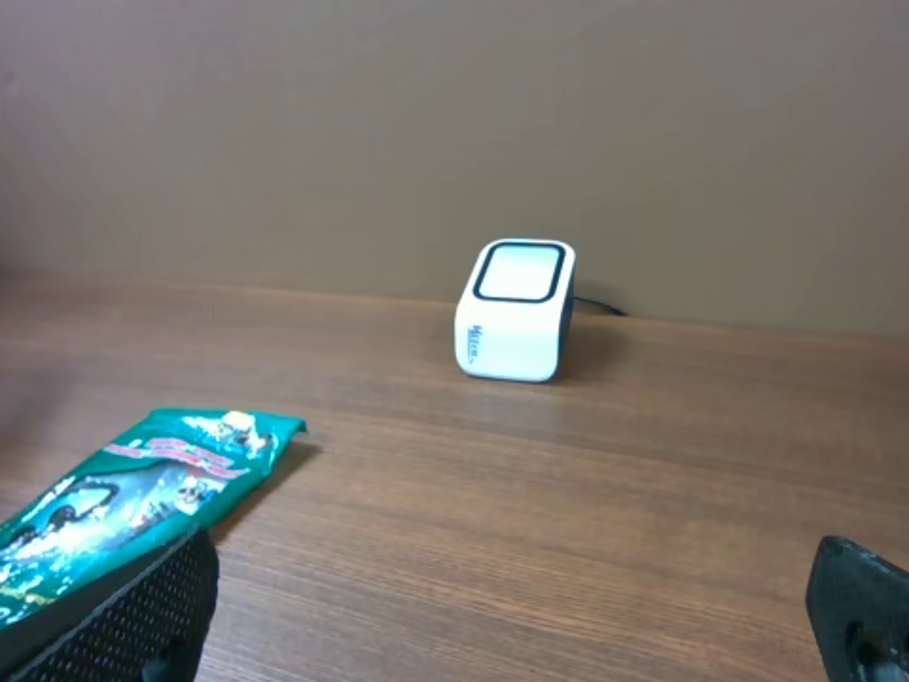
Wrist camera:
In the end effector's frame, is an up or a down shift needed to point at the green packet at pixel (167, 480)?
Shift down.

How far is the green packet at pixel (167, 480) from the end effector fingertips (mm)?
Estimated at 377 mm.

